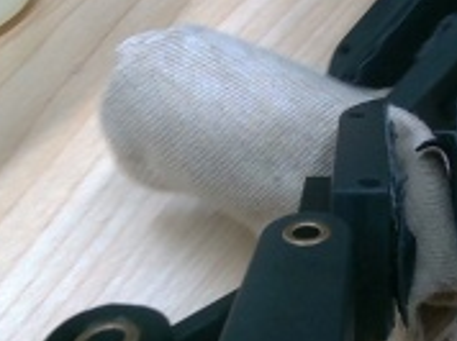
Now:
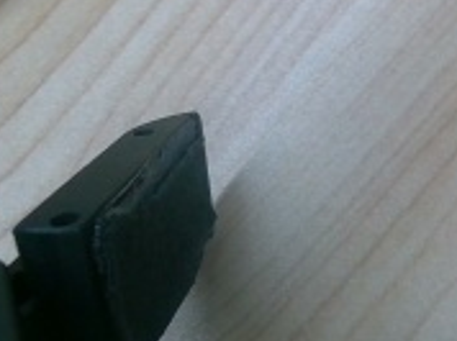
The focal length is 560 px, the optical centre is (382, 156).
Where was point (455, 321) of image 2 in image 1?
out of view
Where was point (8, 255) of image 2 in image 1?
on the gripper
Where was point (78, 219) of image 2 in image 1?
on the gripper
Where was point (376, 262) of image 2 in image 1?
out of view
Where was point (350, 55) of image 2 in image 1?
out of view
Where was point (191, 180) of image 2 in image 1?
on the gripper
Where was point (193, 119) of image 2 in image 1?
on the gripper
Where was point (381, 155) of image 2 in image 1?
out of view
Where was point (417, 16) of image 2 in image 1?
out of view
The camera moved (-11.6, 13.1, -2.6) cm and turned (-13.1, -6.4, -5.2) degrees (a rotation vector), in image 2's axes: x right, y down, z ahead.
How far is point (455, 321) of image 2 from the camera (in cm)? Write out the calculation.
In image 1: out of view, so can't triangulate
Depth ≈ 9.6 cm
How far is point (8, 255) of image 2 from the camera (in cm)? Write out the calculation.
In image 1: it moves with the camera, so can't triangulate
Depth ≈ 10.0 cm
